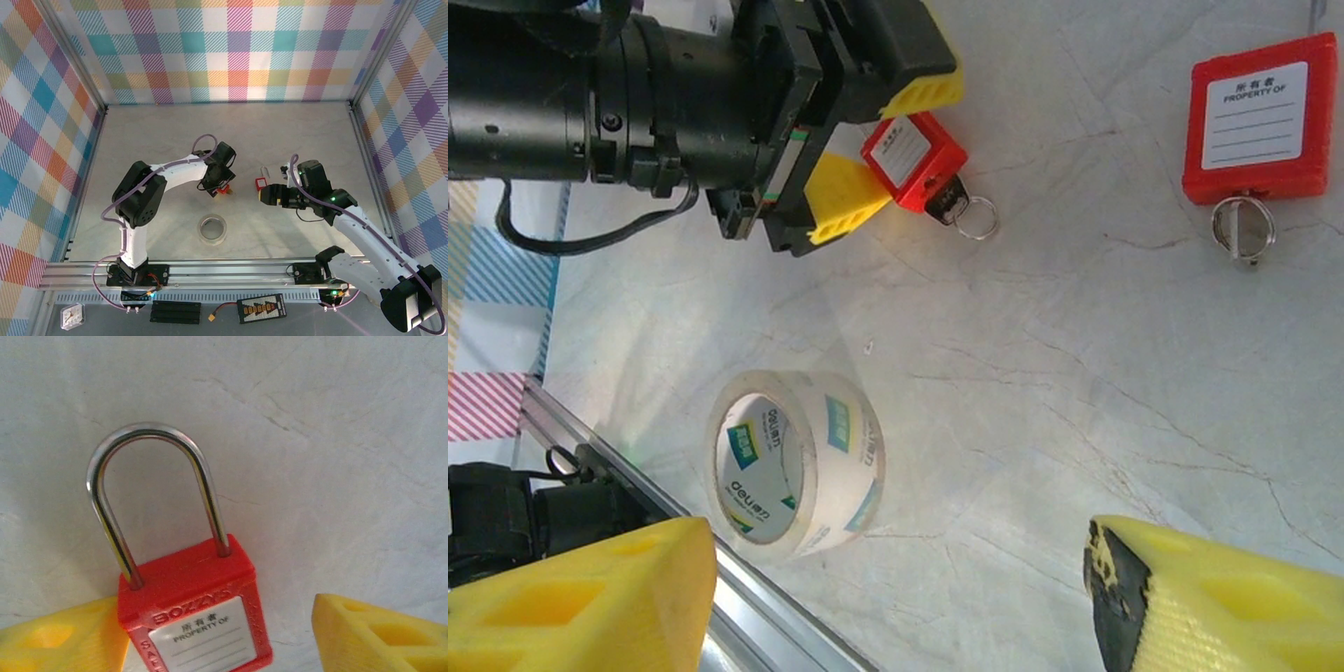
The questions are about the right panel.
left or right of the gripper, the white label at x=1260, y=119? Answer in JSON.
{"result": "right"}

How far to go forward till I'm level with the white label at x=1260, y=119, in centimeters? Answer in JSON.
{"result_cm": 11.9}

